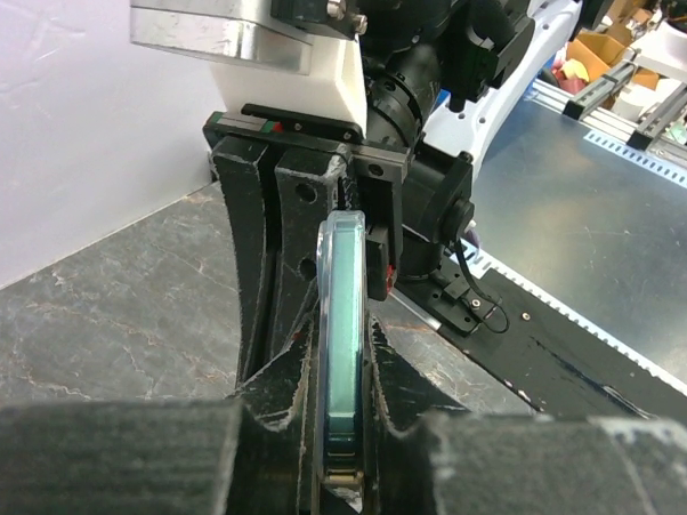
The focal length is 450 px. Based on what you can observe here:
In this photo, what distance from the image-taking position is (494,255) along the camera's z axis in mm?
520

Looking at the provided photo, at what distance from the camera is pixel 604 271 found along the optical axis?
0.516 m

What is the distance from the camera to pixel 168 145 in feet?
1.800

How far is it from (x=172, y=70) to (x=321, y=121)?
1.374 ft

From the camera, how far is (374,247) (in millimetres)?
195

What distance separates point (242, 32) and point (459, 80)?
7.01 inches

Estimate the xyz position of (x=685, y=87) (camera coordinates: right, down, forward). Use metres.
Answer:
(0.630, -0.313, 0.812)

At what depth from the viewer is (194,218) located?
0.524 metres

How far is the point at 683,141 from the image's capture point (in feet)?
2.568

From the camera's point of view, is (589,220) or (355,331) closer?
(355,331)

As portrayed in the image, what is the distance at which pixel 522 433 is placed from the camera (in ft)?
0.107

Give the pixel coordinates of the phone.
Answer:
(341, 329)

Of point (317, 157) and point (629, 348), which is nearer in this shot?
point (317, 157)

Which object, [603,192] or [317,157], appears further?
[603,192]

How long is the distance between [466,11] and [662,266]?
1.516ft

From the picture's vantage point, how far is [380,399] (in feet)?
0.251

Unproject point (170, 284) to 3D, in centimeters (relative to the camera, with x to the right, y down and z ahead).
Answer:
(-17.7, 2.8, 45.8)

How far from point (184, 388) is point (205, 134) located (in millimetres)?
282
